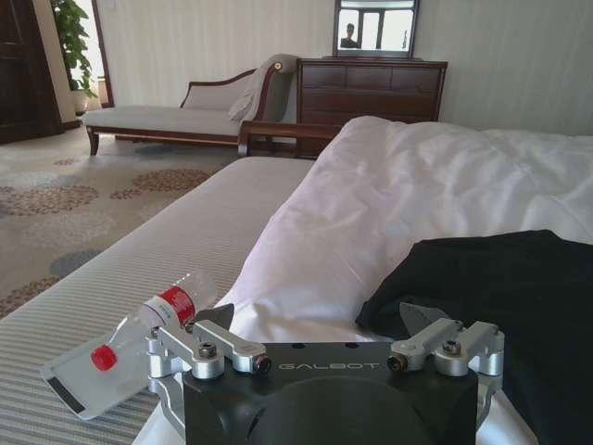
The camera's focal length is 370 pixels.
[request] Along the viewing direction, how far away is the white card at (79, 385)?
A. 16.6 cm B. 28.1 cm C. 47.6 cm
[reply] C
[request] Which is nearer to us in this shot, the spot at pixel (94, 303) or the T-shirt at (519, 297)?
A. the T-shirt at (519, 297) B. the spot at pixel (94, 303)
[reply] A
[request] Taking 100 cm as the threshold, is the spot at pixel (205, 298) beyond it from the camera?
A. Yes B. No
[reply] B
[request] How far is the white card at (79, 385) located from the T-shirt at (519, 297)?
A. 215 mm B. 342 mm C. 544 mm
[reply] C
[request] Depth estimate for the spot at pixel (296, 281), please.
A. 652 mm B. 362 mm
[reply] B
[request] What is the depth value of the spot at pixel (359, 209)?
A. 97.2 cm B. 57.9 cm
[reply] B
